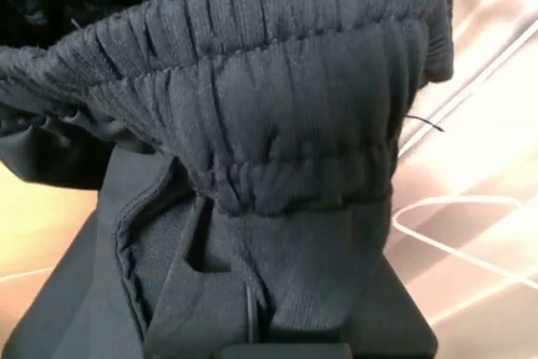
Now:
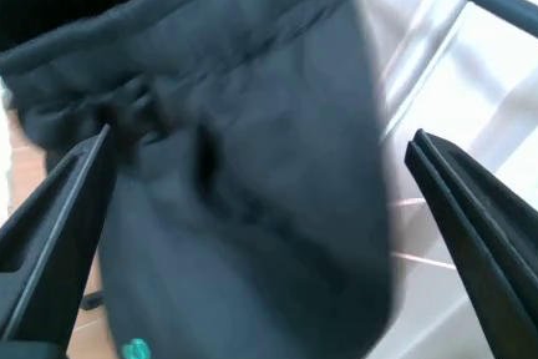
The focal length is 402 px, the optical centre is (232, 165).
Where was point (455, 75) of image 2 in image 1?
[530, 68]
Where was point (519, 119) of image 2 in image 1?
out of view
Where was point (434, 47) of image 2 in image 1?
[512, 34]
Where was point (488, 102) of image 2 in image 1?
out of view
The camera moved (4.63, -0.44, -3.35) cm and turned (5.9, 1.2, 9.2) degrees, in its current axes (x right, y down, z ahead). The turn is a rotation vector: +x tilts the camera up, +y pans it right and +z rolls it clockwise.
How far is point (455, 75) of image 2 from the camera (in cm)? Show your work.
In image 1: (530, 68)
Lens distortion: too large to triangulate
Estimated depth: about 65.7 cm
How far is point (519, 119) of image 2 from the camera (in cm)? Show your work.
In image 1: out of view, so can't triangulate
Estimated depth: about 58.8 cm
